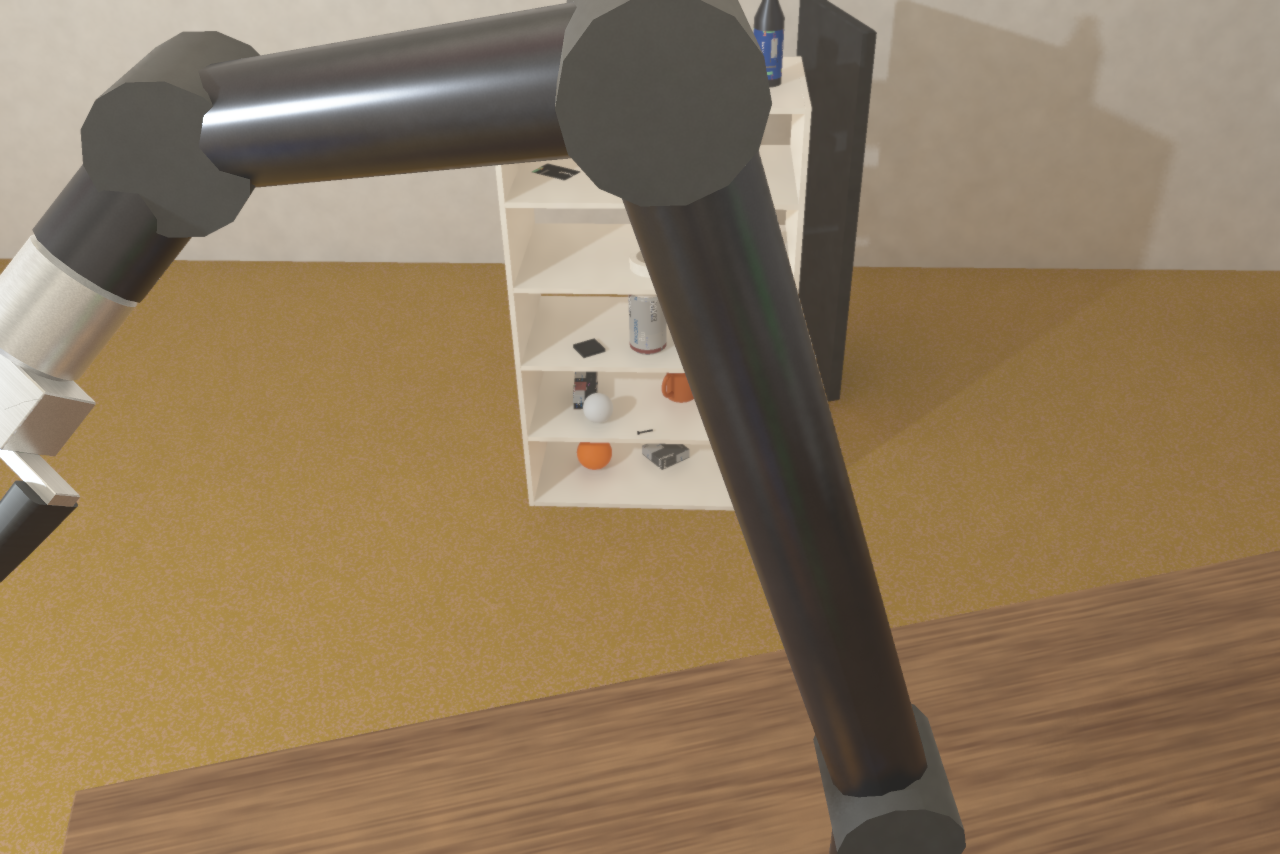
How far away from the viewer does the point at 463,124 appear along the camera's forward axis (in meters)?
0.360

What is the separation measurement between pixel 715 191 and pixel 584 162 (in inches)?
1.62

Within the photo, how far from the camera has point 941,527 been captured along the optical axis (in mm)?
2400

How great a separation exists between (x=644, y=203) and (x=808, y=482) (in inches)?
5.34

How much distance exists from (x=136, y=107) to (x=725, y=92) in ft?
0.761

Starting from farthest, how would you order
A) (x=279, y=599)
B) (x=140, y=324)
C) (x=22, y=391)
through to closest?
(x=140, y=324) > (x=279, y=599) > (x=22, y=391)

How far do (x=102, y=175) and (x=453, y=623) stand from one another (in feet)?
6.043

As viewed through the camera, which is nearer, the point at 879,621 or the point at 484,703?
the point at 879,621

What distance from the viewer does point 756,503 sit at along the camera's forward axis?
1.390ft

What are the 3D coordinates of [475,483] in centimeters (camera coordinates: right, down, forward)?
(-38.8, 13.3, 256.4)

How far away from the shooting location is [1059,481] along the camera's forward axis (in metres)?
2.526

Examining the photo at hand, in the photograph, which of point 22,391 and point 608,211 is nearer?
point 22,391

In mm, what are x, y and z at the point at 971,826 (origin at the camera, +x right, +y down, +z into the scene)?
(220, 265, 722)

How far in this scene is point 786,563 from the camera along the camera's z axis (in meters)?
0.440

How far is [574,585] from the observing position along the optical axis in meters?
2.272

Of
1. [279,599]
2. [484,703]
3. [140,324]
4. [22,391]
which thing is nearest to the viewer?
[22,391]

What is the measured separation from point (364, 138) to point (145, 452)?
2579mm

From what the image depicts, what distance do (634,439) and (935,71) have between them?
152.0 cm

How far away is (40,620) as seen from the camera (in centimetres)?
221.9

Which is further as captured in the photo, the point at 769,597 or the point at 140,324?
the point at 140,324

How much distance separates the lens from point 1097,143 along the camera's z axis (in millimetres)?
3175

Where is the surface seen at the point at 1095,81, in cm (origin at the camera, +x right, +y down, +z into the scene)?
(128.7, -97.6, 307.5)

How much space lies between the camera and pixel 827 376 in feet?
9.157
